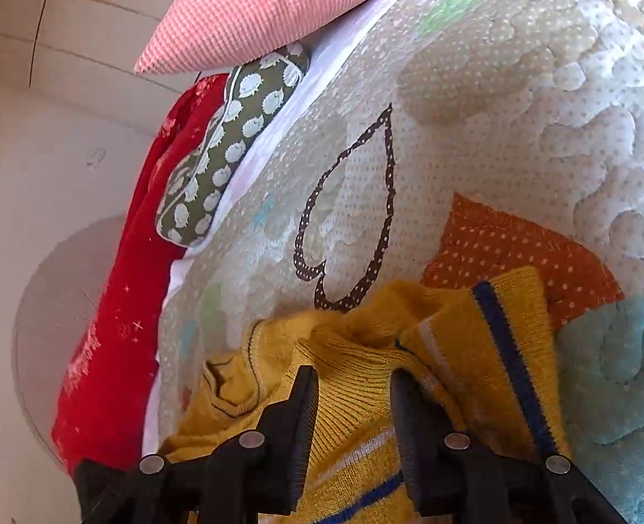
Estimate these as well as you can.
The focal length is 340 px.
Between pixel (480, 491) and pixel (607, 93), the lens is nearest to pixel (480, 491).
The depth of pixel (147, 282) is 0.728 m.
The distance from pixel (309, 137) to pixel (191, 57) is 0.157 m.
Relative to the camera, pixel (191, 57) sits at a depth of 0.281 m.
